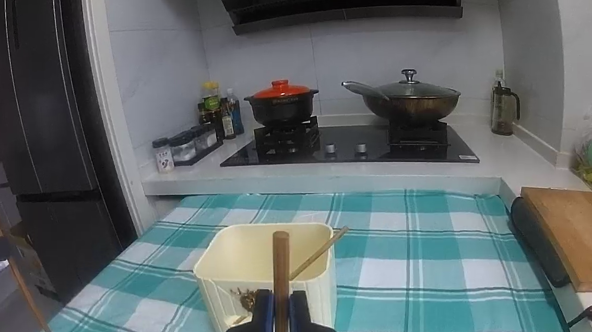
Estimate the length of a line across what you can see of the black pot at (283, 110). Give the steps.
True span: about 19.4 cm
Opposite edges: (253, 112), (312, 105)
Span in pixels = sqrt((312 - 253)^2 + (112 - 105)^2) = 59 px
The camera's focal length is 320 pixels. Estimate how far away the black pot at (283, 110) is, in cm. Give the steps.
Depth = focal length * true span / span in pixels = 320 * 19.4 / 59 = 105.2 cm
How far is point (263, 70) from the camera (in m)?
1.234
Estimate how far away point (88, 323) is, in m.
0.465
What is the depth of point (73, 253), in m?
1.192
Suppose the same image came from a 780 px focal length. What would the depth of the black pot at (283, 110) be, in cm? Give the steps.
Depth = focal length * true span / span in pixels = 780 * 19.4 / 59 = 256.5 cm
